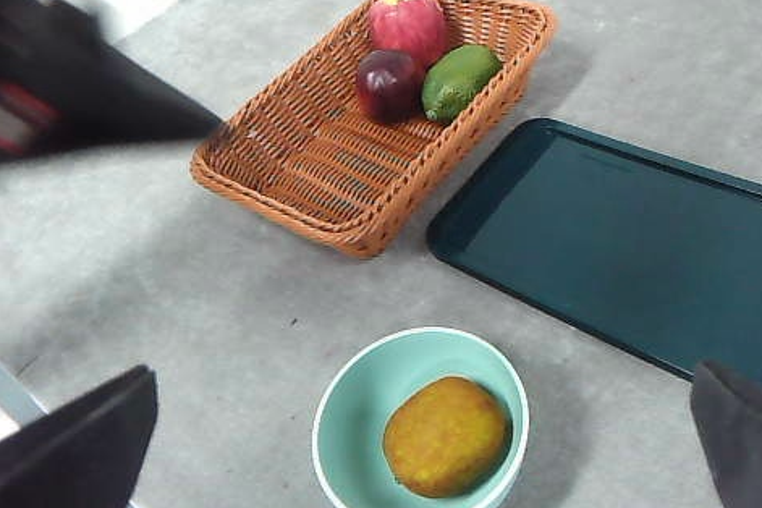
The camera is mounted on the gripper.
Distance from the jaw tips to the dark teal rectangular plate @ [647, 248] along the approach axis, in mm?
The dark teal rectangular plate @ [647, 248]: 355 millimeters.
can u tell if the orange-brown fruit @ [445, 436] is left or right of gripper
I'm going with right.
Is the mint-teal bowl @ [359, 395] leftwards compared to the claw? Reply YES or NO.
YES
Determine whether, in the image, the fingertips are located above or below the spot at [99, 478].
The fingertips appear above the spot at [99, 478] in the image.
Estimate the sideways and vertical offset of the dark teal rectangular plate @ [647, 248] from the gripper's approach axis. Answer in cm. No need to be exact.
You'd move 15 centimeters to the right and 13 centimeters down.
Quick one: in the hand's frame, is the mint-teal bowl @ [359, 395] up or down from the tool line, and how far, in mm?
The up/down move of the end effector in its own frame that lines it up with the mint-teal bowl @ [359, 395] is 192 millimeters down.
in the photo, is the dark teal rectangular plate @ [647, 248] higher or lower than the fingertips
In the photo, the dark teal rectangular plate @ [647, 248] appears higher than the fingertips.
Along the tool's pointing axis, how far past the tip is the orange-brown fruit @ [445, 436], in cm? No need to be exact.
Something like 22 centimeters.
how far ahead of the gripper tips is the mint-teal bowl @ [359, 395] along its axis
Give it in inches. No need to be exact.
11 inches forward.
